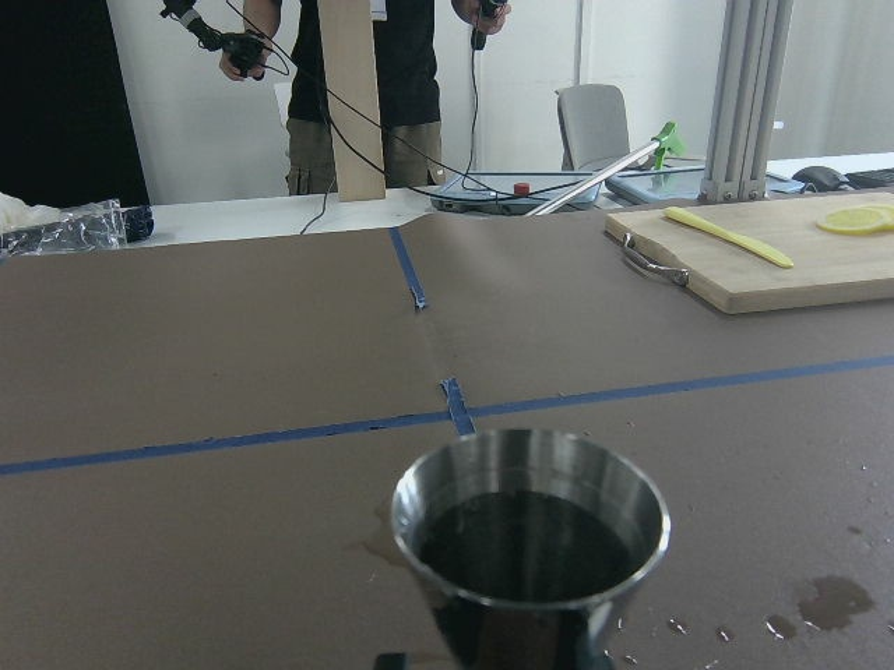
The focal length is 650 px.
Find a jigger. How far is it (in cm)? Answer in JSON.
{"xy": [527, 515], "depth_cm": 14.2}
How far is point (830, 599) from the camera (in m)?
0.238
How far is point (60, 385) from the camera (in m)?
0.414
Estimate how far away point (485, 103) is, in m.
2.519
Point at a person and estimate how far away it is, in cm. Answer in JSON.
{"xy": [408, 81], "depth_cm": 158.3}
